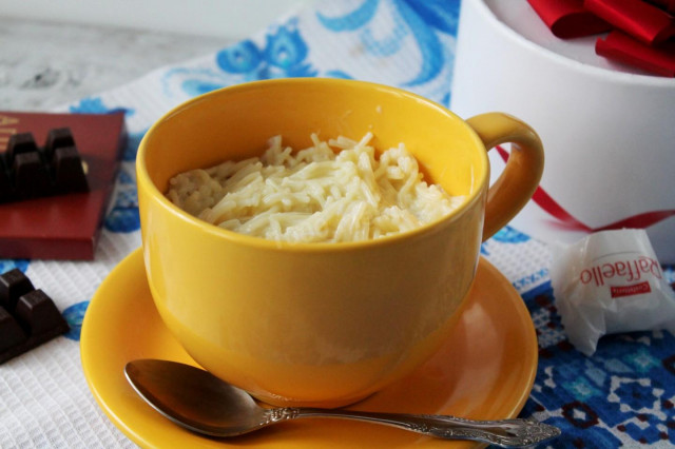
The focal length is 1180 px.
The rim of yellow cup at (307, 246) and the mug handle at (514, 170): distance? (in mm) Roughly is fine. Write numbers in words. one hundred fourteen millimetres
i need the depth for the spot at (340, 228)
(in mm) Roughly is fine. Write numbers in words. three hundred eighty-five millimetres
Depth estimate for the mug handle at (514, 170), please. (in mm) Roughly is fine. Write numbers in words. four hundred thirty-one millimetres
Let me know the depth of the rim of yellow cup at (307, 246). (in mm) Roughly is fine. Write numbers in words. three hundred forty-eight millimetres
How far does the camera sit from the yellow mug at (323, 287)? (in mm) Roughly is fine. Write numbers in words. three hundred fifty-five millimetres
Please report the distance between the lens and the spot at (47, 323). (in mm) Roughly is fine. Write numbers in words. four hundred fifty-one millimetres
